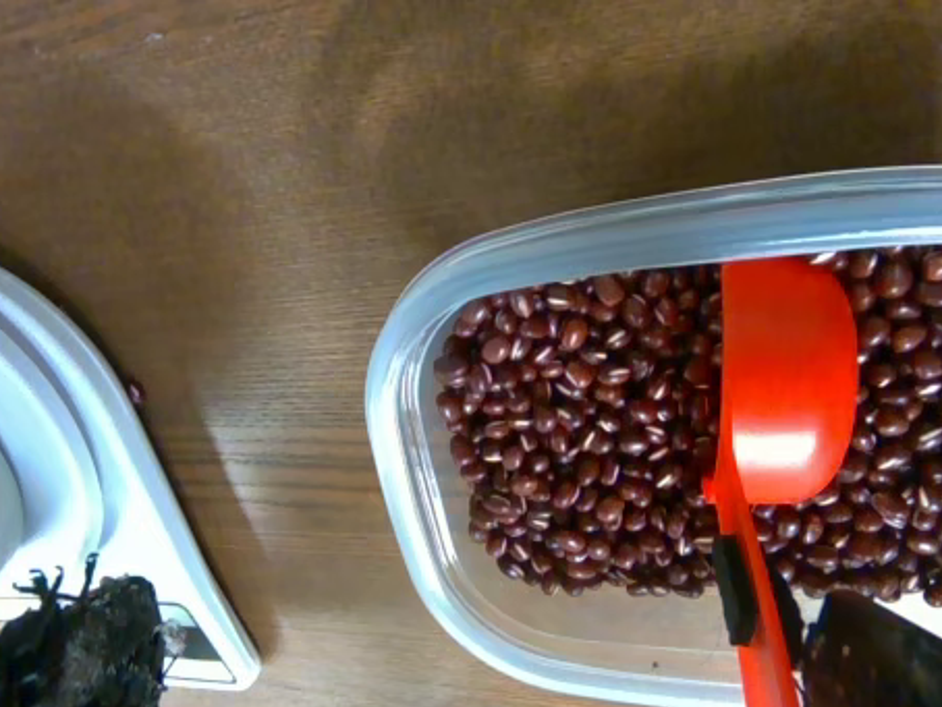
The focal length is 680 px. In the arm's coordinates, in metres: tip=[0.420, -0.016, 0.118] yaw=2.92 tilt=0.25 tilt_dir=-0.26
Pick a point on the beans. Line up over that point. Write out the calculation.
Beans: pixel (561, 434)
Going straight down, the gripper lands at: (574, 394)
Error right in the image ≈ -0.002 m
Error up in the image ≈ -0.011 m
Image right, in the arm's axes = (cos(yaw), sin(yaw)) = (cos(2.92), sin(2.92)) = (-0.976, 0.220)
Image up, in the arm's axes = (-sin(yaw), cos(yaw)) = (-0.220, -0.976)
Move = error right × image right + error up × image up = -0.002 × (-0.976, 0.220) + (-0.011) × (-0.220, -0.976) = (0.004, 0.010) m
Goal = tip + move = (0.420, -0.016) + (0.004, 0.010) = (0.424, -0.006) m
Distance to move = √(0.004² + 0.010²) = 0.011 m
Lined up before the move (within 0.02 m)? 0.011 < 0.02, so yes
